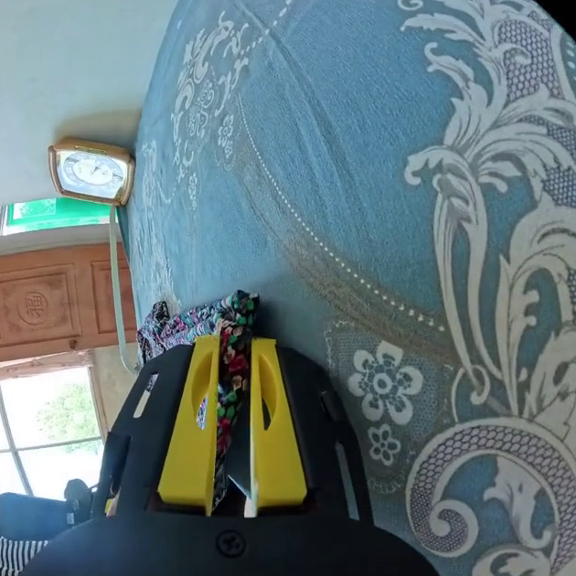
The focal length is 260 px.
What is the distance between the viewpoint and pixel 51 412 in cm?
193.2

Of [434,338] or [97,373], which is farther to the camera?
[97,373]

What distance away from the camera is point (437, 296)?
0.10 meters

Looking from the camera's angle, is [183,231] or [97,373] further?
[97,373]

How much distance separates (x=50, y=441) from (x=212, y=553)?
12.437ft

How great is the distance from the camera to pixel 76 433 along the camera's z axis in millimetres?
2091

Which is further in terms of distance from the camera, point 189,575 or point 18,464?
point 18,464

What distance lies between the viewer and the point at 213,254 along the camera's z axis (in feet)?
0.96

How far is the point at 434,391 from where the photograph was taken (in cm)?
9.4

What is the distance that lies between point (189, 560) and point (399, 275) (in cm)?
12.2

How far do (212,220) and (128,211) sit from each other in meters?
1.06

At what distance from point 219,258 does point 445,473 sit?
26.3 cm

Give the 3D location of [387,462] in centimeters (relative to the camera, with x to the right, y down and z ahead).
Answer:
(5.3, 8.0, 10.4)

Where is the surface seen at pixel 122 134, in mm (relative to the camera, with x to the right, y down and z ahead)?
(-578, -631, 791)

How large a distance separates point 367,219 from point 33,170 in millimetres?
1345

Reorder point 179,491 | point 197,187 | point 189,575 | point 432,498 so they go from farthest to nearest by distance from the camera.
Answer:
point 197,187
point 432,498
point 179,491
point 189,575

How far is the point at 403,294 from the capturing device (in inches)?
4.39

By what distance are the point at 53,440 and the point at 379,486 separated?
376.7cm

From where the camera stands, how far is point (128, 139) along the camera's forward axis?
822 mm

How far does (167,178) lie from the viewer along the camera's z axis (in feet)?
1.53

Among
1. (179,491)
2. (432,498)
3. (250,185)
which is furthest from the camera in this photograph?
(250,185)

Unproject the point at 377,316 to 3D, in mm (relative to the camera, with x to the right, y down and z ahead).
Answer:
(43, 12, 122)

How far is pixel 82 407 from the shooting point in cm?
218.1
